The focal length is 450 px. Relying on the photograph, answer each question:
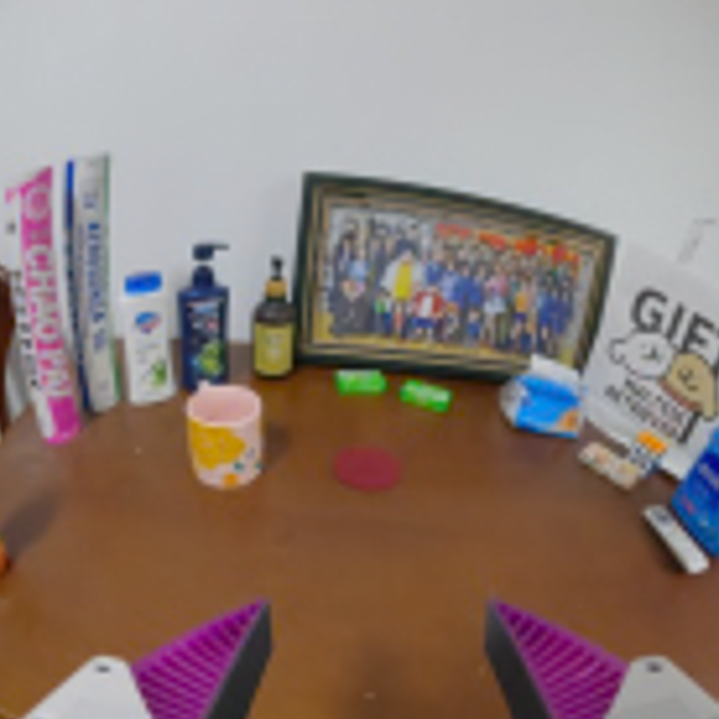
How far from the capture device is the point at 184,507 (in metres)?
0.496

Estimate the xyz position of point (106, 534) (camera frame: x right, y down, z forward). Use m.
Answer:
(-0.295, 0.186, 0.436)

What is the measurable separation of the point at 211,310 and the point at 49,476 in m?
0.343

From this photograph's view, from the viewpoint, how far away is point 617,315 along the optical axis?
73.1cm

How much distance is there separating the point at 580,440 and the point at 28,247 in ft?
2.956

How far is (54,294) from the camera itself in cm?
49.7

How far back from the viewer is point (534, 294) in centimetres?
84.9

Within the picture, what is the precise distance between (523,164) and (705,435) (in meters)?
0.606

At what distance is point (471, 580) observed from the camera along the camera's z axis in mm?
441

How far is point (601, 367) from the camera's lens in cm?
76.9

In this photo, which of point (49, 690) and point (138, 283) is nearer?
point (49, 690)

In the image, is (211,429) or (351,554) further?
(211,429)

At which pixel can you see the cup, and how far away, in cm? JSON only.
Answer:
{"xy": [226, 435], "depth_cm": 49.8}

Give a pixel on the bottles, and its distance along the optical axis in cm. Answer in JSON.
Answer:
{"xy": [205, 325], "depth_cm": 67.6}

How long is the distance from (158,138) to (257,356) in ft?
1.610

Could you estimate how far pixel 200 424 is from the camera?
1.616ft

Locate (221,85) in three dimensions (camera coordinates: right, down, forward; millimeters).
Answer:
(-263, -532, 716)

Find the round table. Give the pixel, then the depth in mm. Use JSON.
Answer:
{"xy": [398, 586], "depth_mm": 429}

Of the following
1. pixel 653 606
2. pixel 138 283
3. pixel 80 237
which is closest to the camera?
pixel 653 606

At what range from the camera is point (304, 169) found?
797mm
